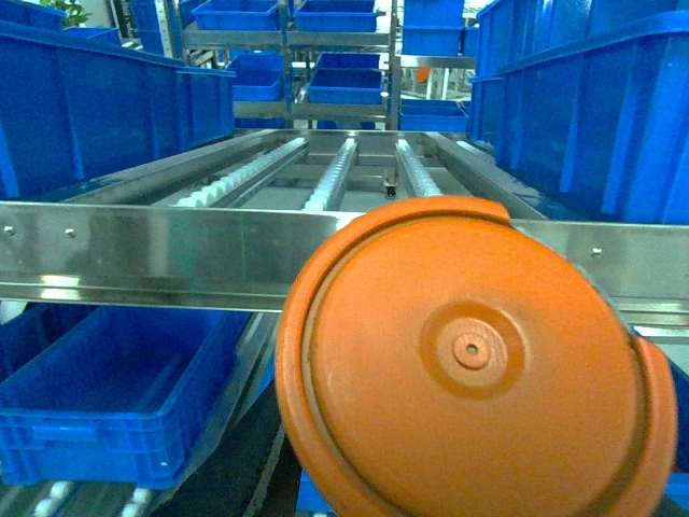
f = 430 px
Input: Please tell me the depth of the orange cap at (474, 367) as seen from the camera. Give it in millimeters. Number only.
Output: 64
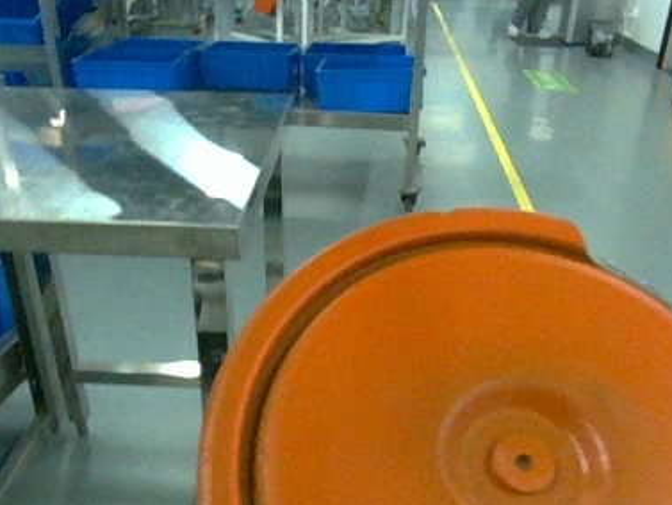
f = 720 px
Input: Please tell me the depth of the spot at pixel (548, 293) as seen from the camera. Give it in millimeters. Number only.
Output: 68
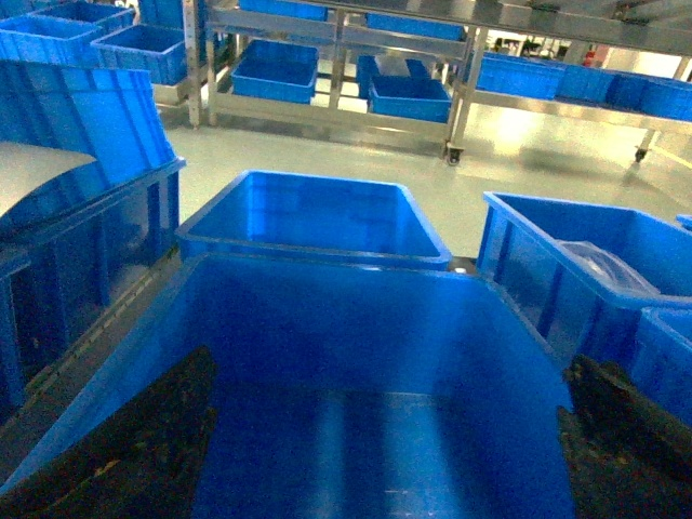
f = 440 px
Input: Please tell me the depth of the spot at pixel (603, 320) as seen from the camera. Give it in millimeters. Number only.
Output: 494
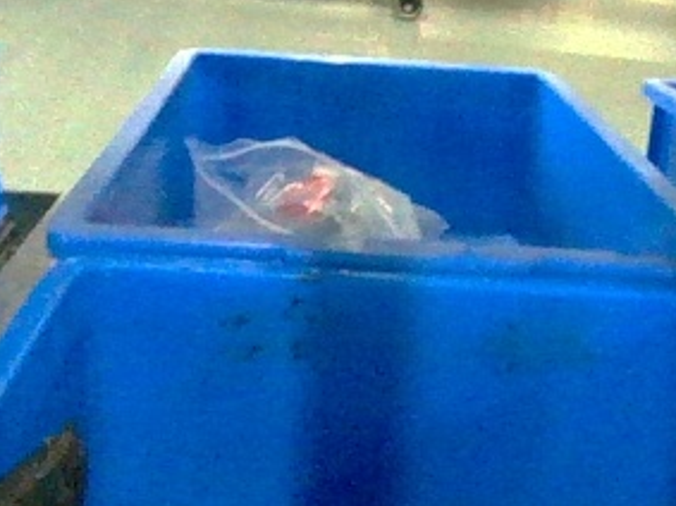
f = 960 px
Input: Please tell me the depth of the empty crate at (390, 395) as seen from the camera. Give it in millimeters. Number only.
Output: 461
